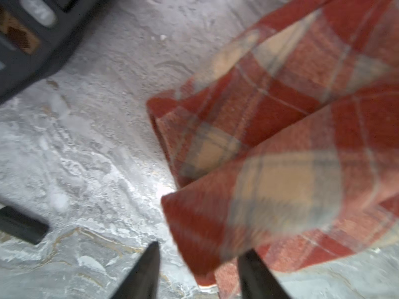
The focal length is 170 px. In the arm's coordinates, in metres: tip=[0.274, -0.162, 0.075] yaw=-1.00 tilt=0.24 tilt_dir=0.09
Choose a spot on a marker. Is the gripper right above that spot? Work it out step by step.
Marker: at (12, 222)
Spot straight below the gripper: (191, 192)
Error right in the picture: about -0.145 m
Error up in the picture: about -0.013 m
Picture right, in the arm's axes = (cos(yaw), sin(yaw)) = (cos(-1.00), sin(-1.00)) = (0.540, -0.841)
Picture up, in the arm's axes = (-sin(yaw), cos(yaw)) = (0.841, 0.540)
Move = error right * picture right + error up * picture up = -0.145 * (0.540, -0.841) + (-0.013) * (0.841, 0.540) = (-0.089, 0.115) m
Target = tip + move = (0.274, -0.162) + (-0.089, 0.115) = (0.185, -0.047) m
Length of the move = sqrt((-0.089)^2 + 0.115^2) = 0.145 m
Lined up (within 0.02 m)? 0.145 >= 0.02, so no
